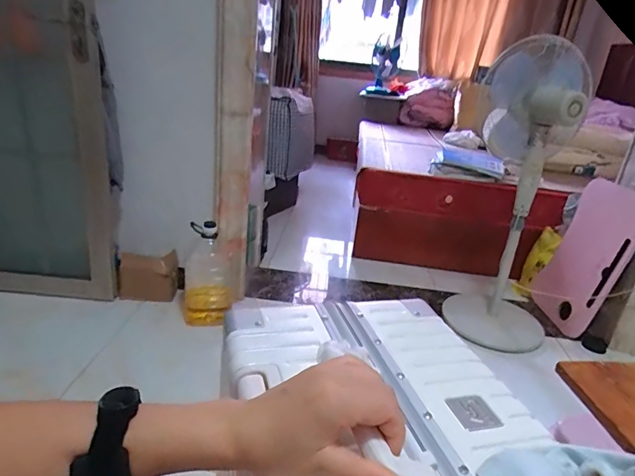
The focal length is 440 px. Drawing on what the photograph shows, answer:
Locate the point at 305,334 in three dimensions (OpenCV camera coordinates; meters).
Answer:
(-0.013, 0.106, 0.492)

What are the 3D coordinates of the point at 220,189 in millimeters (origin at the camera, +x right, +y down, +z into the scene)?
(-343, -170, 1565)

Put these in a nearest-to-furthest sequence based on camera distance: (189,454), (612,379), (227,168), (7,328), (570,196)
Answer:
(189,454), (612,379), (227,168), (7,328), (570,196)

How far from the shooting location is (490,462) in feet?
0.90

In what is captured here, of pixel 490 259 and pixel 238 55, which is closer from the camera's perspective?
pixel 238 55

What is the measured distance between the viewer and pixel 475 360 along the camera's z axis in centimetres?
48.2

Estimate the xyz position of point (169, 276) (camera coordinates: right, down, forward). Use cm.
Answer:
(-54.7, 14.1, 164.6)

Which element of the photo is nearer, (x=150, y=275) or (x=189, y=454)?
(x=189, y=454)

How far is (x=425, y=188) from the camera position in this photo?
2.24 meters

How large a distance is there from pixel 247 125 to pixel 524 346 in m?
1.30

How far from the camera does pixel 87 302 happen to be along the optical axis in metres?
1.71

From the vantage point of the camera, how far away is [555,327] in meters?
1.86

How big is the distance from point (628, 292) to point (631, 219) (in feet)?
0.89

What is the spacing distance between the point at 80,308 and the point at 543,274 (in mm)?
1953

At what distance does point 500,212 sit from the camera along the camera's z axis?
2220 mm

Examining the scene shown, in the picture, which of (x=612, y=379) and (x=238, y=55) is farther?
(x=238, y=55)

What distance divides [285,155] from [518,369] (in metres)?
1.48

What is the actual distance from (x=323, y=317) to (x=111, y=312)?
1.42 metres

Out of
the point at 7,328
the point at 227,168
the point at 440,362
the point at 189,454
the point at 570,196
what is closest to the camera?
the point at 189,454

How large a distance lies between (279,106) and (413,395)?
203.6cm

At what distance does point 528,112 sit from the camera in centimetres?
161.0

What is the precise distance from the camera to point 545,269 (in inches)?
79.18

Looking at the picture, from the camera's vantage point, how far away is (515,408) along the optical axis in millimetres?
416
